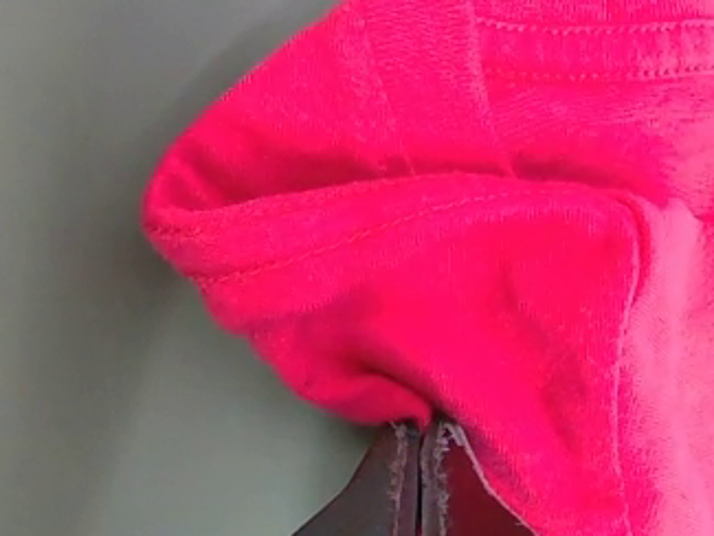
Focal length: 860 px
Question: distance camera point column 710, row 526
Answer in millimetres. Roughly is fine.
Answer: 156

Question: For this image, determine the depth of point column 370, row 51. Answer in millimetres. Roughly is fine.
Answer: 137

Question: How far does point column 337, row 139 sit from point column 326, row 337? Answer in millimetres. Roughly is fine.
Answer: 31

Question: At what distance from the camera does point column 337, row 341 appear? Answer in millimetres. Roughly is fine.
Answer: 139

Question: What depth would a depth sensor at the camera report for point column 627, row 506? Answer in millimetres. Roughly is fine.
Answer: 149

Question: I'd like the distance from the camera to point column 326, row 337. Answer in millimetres. Roughly is fine.
Answer: 139

Question: Need depth of point column 194, row 139 from the camera. Answer in millimetres. Roughly is fine.
Answer: 136

